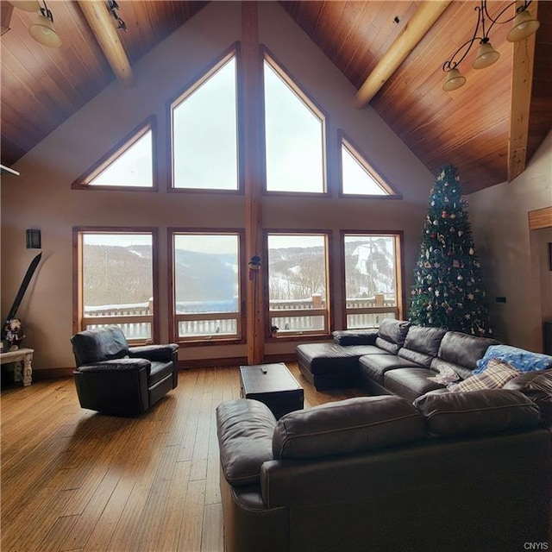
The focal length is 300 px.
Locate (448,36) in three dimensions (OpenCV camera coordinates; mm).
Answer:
(2302, -3202, 4023)

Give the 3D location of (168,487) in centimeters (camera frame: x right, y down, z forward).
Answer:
(-77, 151, 215)

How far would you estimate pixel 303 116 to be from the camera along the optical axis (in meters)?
5.76

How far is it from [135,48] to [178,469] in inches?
236

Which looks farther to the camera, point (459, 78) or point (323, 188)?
point (323, 188)

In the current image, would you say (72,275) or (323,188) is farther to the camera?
(323,188)

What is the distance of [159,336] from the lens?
16.8 feet

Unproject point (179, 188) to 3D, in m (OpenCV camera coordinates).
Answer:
(-1.68, -1.53, 5.25)

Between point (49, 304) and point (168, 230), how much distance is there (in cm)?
218

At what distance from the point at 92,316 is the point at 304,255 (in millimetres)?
3807

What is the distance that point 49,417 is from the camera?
329 cm

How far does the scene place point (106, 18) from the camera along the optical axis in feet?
12.6

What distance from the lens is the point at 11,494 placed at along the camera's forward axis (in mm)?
2082

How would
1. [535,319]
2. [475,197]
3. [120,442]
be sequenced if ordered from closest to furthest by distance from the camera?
[120,442], [535,319], [475,197]

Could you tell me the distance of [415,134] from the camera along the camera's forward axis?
18.4ft

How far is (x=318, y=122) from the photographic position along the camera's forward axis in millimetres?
5812

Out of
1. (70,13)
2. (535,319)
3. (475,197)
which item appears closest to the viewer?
(70,13)

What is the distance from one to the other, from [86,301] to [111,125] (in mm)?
2986

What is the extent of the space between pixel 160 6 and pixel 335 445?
6.25 metres

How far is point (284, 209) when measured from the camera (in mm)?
5539

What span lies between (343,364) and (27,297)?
4940mm

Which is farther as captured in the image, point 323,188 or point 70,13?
point 323,188

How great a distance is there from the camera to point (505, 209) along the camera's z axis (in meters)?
5.10
